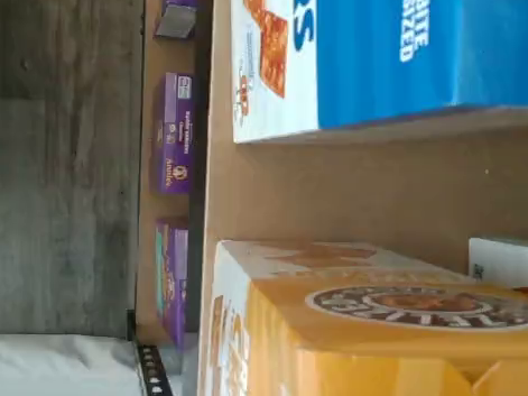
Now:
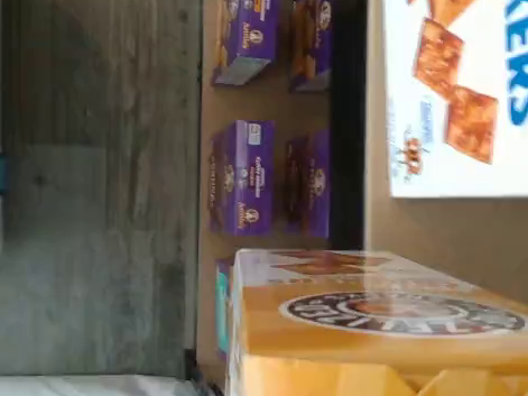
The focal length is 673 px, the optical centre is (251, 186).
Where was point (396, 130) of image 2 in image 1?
[235, 68]
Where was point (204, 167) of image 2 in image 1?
[146, 124]
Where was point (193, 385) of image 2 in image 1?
[133, 346]
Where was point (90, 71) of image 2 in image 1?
[28, 20]
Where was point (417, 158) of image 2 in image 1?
[246, 98]
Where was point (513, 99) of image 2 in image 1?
[296, 19]
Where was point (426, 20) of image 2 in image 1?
out of view
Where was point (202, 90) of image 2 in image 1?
[144, 43]
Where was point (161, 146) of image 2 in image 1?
[104, 101]
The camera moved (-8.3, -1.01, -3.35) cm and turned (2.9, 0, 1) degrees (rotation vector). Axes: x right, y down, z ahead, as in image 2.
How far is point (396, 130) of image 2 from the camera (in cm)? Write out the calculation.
Match in image 1: (235, 68)
Lens distortion: small
Without the rotation = (235, 68) rotated by (-2.9, 0, -1) degrees = (233, 103)
Shift in x = 233 - 396 = -163 px
Pixels from centre = 233 - 251 = -18 px
Depth = (focal length * move right - pixels from centre * move ahead) / shift = (673 * (-8.3) - (-18) * (-3.35)) / (-163) = (-5585.9 - 60.3) / (-163) = -5646.2 / (-163) = 34.6 cm
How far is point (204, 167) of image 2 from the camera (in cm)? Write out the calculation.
Match in image 1: (146, 124)
Lens distortion: small
Without the rotation = (146, 124) rotated by (-2.9, 0, -1) degrees = (146, 160)
Shift in x = 146 - 204 = -58 px
Pixels from centre = 146 - 251 = -105 px
Depth = (focal length * move right - pixels from centre * move ahead) / shift = (673 * (-8.3) - (-105) * (-3.35)) / (-58) = (-5585.9 - 351.75) / (-58) = -5937.65 / (-58) = 102.4 cm
